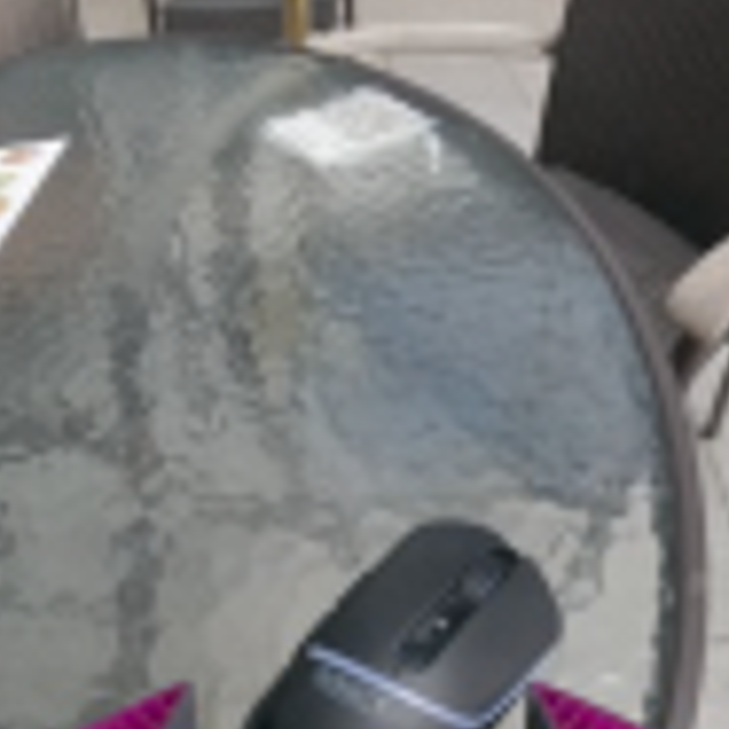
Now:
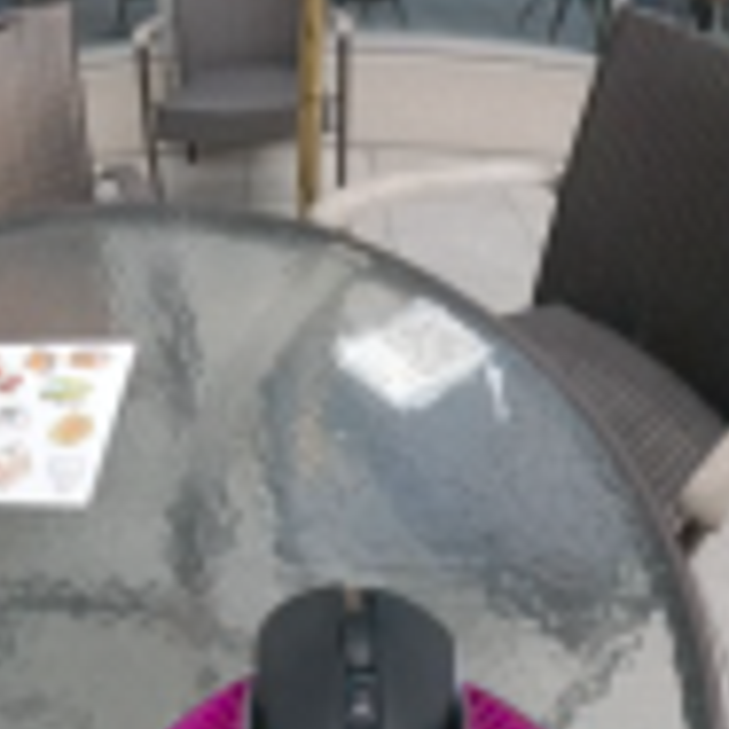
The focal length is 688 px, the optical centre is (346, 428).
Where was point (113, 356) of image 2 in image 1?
[43, 151]
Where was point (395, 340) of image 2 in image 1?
[332, 118]
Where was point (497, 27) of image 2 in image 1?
out of view
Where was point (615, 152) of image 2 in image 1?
[609, 9]
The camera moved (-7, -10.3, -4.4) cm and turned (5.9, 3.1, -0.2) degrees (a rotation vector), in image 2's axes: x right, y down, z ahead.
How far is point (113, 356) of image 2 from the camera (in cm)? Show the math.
Match in image 1: (43, 151)
Lens distortion: too large to triangulate
Depth by eye ≈ 48.4 cm
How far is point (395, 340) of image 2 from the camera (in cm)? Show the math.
Match in image 1: (332, 118)
Lens distortion: too large to triangulate
Depth by eye ≈ 50.4 cm
